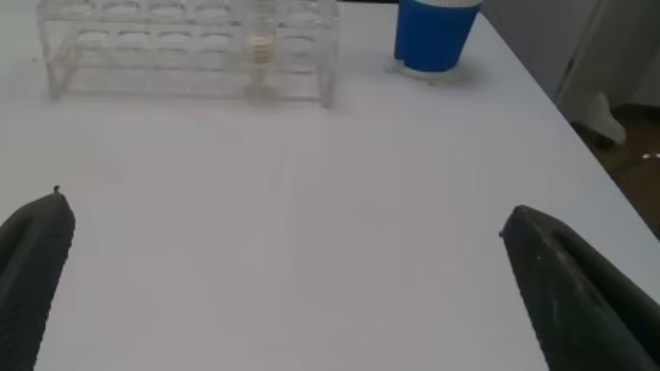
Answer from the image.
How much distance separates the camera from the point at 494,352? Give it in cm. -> about 30.4 centimetres
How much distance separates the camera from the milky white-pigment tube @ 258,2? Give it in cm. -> about 45.8 centimetres
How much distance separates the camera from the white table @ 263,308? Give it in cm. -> about 30.5 centimetres
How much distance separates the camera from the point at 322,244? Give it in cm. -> about 35.3 centimetres
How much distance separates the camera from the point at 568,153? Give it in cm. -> about 47.0 centimetres
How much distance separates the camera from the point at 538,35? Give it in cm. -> about 166.4 centimetres
